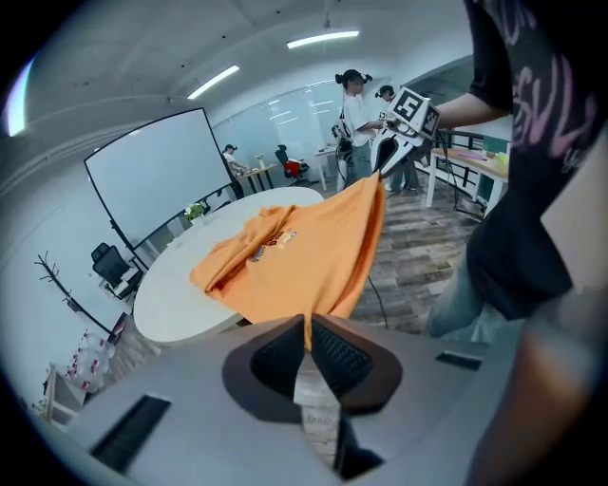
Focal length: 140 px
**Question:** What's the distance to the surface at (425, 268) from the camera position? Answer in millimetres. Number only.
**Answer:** 937

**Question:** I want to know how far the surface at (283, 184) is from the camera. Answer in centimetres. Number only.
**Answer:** 395.0

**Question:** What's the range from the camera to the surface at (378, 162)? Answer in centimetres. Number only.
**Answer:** 28.1

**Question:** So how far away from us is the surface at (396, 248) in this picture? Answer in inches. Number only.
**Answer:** 46.6

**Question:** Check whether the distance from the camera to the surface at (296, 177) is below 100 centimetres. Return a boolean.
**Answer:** false

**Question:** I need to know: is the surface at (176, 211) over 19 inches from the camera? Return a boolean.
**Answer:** true

